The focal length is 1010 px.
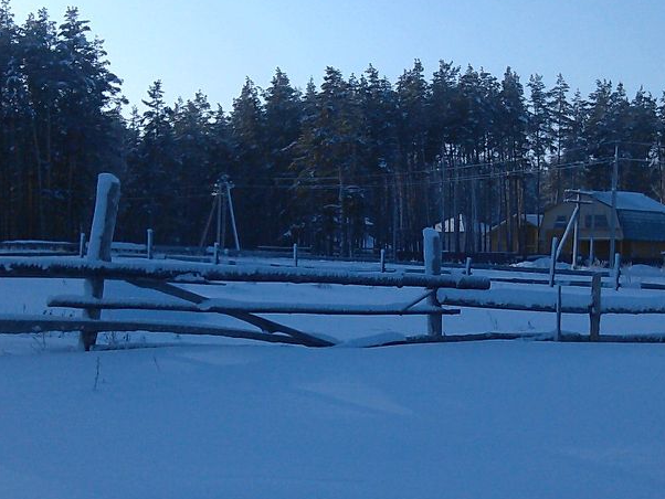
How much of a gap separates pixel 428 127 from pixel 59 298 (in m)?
72.0

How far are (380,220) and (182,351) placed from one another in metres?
67.5

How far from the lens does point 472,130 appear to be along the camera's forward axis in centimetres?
7944

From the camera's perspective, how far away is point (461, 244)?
78.3 meters

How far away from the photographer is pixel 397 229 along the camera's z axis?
78.4m

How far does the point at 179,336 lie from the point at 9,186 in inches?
2338

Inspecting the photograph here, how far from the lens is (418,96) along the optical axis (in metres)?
78.4

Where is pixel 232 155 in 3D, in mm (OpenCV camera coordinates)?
(-7829, -7441, 80063)

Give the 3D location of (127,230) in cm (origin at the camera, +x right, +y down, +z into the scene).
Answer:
(-1535, -144, 7672)

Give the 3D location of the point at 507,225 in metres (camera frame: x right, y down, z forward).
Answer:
(13.73, -1.86, 78.18)

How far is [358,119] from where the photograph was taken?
70386 millimetres

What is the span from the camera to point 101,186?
28.8ft

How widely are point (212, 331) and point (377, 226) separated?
68.3 meters

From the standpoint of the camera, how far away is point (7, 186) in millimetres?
65481

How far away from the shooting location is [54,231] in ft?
211

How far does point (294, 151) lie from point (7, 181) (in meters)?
22.9

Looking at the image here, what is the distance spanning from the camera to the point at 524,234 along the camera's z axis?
7866 centimetres
